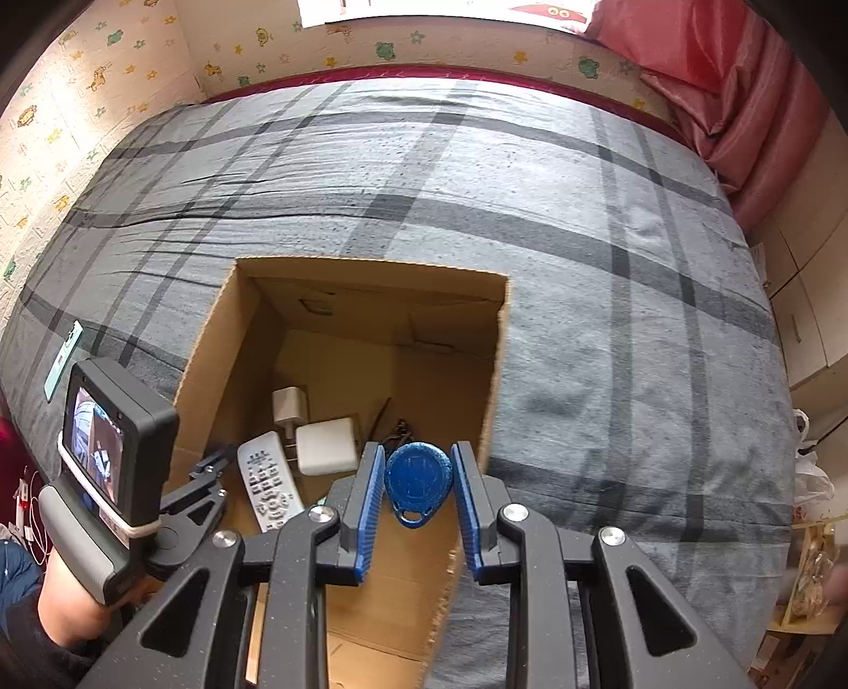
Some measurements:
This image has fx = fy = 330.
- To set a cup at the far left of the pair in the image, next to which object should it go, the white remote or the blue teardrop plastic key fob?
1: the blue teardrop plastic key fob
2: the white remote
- 2: the white remote
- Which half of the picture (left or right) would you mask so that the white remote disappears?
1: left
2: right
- 1: left
